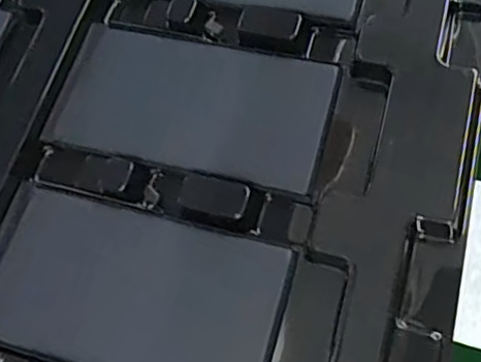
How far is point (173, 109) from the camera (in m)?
0.194
